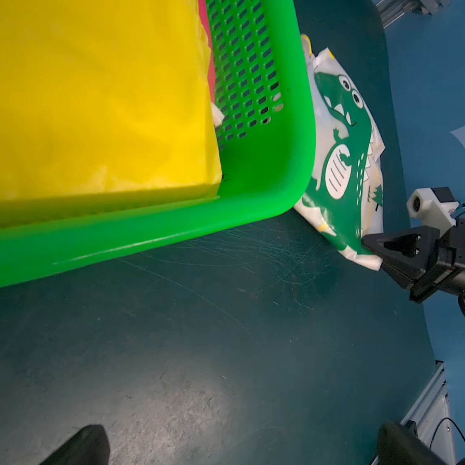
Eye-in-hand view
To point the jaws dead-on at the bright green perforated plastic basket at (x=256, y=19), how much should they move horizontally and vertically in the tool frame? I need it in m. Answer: It's 0.007 metres right and 0.140 metres up.
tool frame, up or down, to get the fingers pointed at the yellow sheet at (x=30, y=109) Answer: You'd move up.
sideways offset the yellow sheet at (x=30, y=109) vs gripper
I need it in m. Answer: 0.084 metres left or so.
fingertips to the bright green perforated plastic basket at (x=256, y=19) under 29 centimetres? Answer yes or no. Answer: yes
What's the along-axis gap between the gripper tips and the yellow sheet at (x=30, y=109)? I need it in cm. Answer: Estimated 5.9 centimetres.
